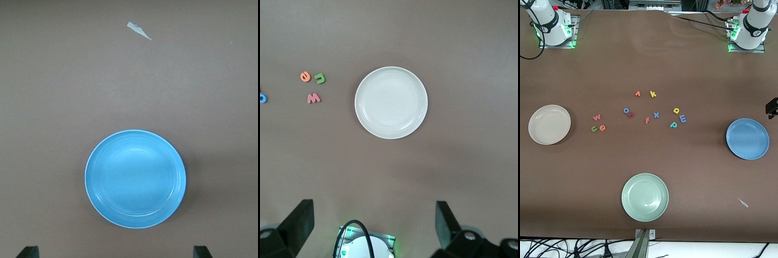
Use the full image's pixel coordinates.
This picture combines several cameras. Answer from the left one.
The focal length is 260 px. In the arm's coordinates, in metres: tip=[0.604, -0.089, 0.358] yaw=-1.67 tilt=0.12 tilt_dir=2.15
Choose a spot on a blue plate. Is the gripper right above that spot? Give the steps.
Blue plate: pixel (135, 180)
Going straight down, the gripper lands at: (145, 154)
Gap right in the picture ≈ -0.020 m
Gap up in the picture ≈ -0.051 m
Picture right, in the arm's axes = (cos(yaw), sin(yaw)) = (cos(-1.67), sin(-1.67)) = (-0.099, -0.995)
Picture up, in the arm's axes = (-sin(yaw), cos(yaw)) = (0.995, -0.099)
Move = gap right * picture right + gap up * picture up = -0.020 * (-0.099, -0.995) + (-0.051) * (0.995, -0.099) = (-0.049, 0.025) m
New position = tip + move = (0.604, -0.089) + (-0.049, 0.025) = (0.555, -0.064) m
Distance to move = sqrt((-0.049)^2 + 0.025^2) = 0.055 m
Lined up (within 0.02 m)? 0.055 >= 0.02, so no
